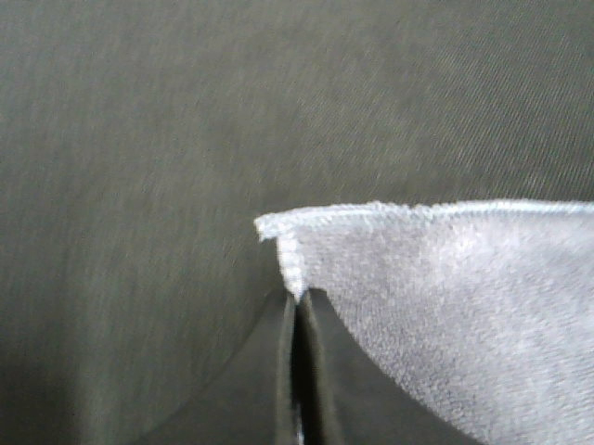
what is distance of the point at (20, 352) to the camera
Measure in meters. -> 0.184 m
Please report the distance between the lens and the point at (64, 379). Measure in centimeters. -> 17.7 cm
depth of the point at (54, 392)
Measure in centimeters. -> 17.5 cm
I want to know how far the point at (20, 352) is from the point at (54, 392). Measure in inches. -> 0.9 in
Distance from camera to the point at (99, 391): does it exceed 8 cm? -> yes
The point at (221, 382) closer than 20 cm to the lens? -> yes
